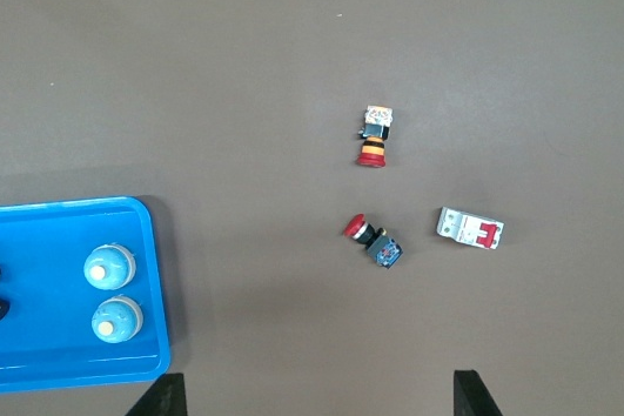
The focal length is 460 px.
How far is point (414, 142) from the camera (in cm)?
62.3
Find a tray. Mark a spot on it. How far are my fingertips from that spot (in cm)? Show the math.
Where the fingertips would meet: pixel (320, 378), depth ≈ 16.4 cm
Tray: pixel (44, 347), depth ≈ 66.7 cm
Forward = object depth − fingertip depth = 66.7 − 16.4 = 50.3 cm
Right of the fingertips ≈ -44.3 cm
Down from the fingertips ≈ 13.9 cm
Straight-line distance = √(forward² + right² + down²) = √(50.3² + (-44.3)² + 13.9²) = 68.5 cm
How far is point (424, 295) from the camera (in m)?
0.648
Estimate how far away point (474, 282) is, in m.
0.644
